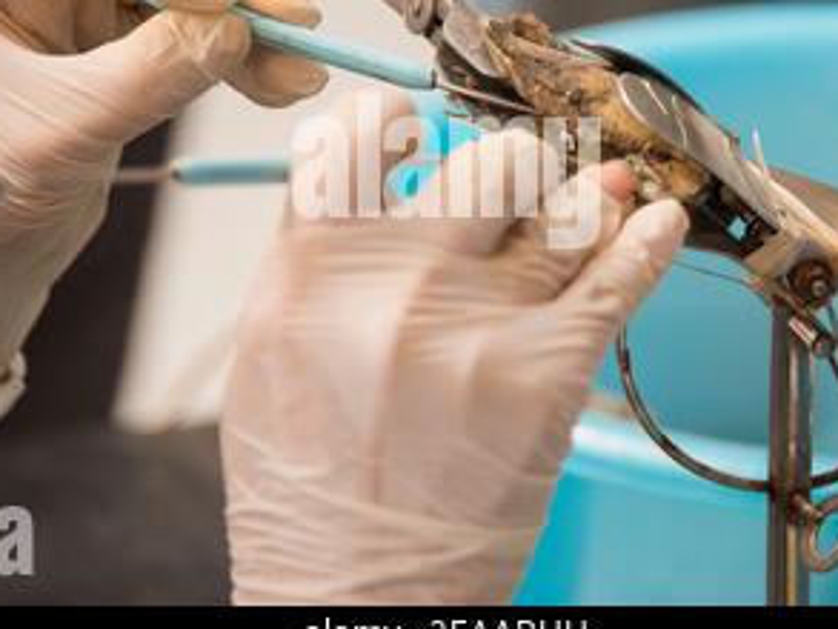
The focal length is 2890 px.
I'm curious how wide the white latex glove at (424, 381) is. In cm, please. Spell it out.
Nine centimetres

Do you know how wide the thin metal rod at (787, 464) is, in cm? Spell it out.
One centimetre

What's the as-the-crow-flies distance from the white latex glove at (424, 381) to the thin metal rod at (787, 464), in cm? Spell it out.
Thirteen centimetres

